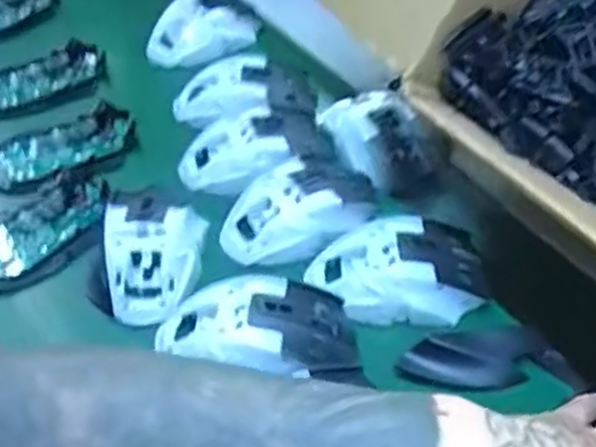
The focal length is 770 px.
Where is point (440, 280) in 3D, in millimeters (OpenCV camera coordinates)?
(88, 35, 474)

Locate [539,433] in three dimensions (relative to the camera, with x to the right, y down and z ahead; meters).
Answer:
(0.101, 0.088, 0.320)

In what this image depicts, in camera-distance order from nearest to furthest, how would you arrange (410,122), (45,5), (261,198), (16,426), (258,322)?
(16,426) → (258,322) → (261,198) → (410,122) → (45,5)

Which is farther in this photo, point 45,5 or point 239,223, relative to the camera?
point 45,5

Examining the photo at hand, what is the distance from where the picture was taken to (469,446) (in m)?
0.30

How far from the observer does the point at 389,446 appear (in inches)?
11.90

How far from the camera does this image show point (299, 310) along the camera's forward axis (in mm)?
451

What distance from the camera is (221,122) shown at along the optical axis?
58.0 centimetres

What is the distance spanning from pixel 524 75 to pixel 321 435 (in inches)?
9.80

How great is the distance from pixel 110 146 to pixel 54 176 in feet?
0.16

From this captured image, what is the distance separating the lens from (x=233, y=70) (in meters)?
0.63

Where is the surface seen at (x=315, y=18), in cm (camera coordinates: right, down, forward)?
(1.8, -20.8, 78.9)

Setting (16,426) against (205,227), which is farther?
(205,227)

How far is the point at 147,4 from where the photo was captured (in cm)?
76.2

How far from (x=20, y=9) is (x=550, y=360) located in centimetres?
58.2

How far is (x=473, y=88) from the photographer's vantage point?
1.494ft

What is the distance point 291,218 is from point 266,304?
0.310 feet

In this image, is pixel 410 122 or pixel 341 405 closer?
pixel 341 405

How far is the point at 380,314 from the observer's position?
468 millimetres

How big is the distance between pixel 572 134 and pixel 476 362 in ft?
0.46

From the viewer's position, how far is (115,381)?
0.30 meters

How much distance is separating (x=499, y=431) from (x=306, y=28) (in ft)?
1.86

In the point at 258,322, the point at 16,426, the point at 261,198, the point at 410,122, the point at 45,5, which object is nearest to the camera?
the point at 16,426
